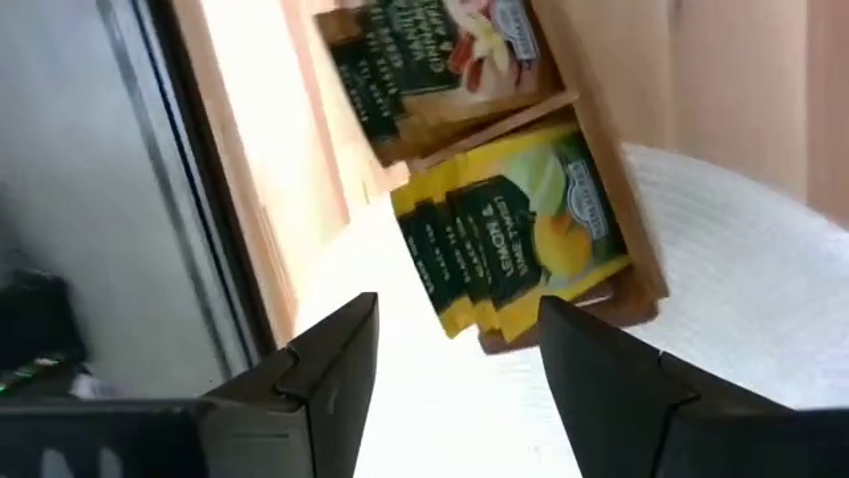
### distance from fingertips to the yellow packets near [511, 246]?
A: 57 millimeters
B: 96 millimeters
C: 159 millimeters
D: 266 millimeters
A: 57 millimeters

